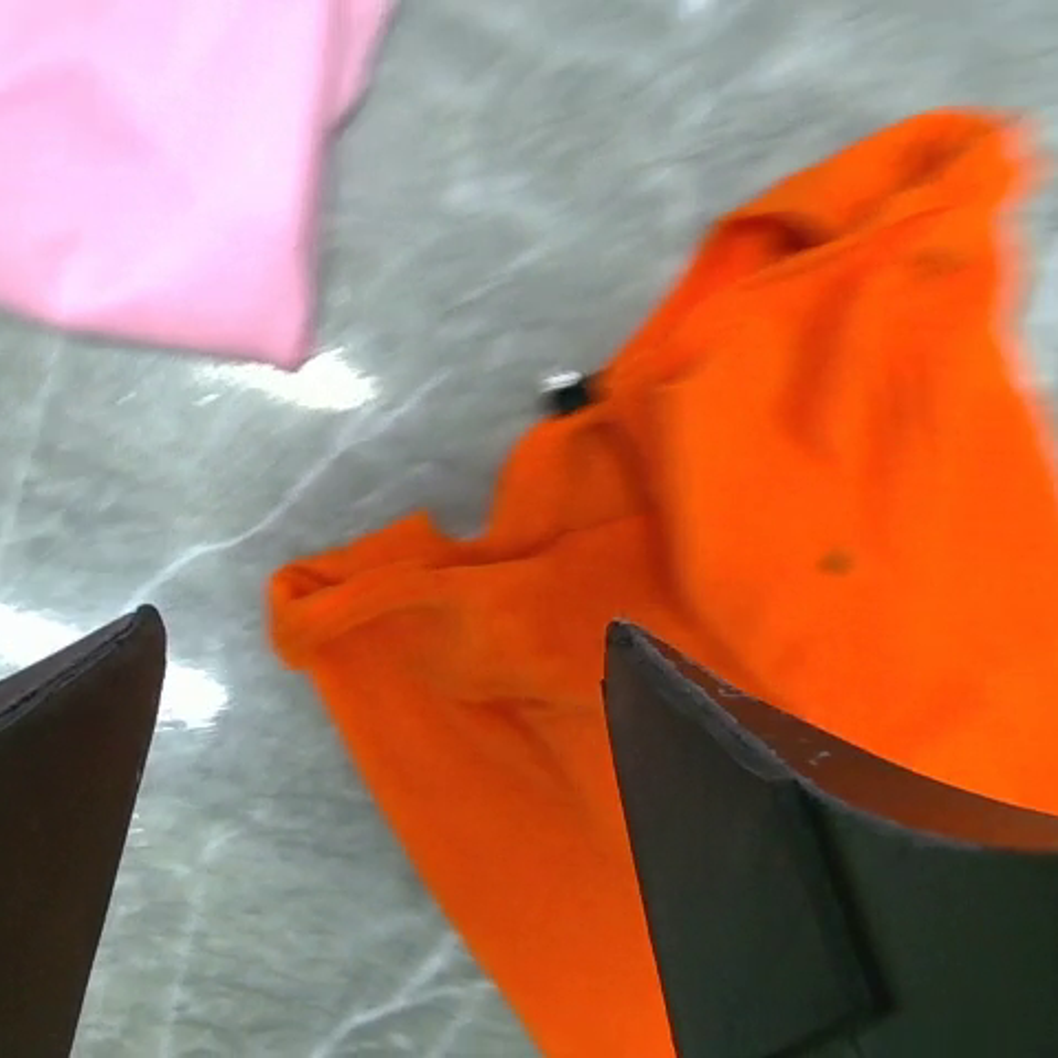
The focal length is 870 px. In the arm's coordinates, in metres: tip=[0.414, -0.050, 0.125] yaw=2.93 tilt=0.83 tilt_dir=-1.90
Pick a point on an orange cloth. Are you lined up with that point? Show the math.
Orange cloth: at (803, 479)
Going straight down, the gripper lands at: (357, 580)
Error right in the image ≈ 0.132 m
Error up in the image ≈ 0.029 m
Image right, in the arm's axes = (cos(yaw), sin(yaw)) = (cos(2.93), sin(2.93)) = (-0.978, 0.210)
Image up, in the arm's axes = (-sin(yaw), cos(yaw)) = (-0.210, -0.978)
Move = error right × image right + error up × image up = 0.132 × (-0.978, 0.210) + 0.029 × (-0.210, -0.978) = (-0.135, -0.001) m
Goal = tip + move = (0.414, -0.050) + (-0.135, -0.001) = (0.279, -0.051) m
Distance to move = √((-0.135)² + (-0.001)²) = 0.135 m
Lined up (within 0.02 m)? 0.135 ≥ 0.02, so no
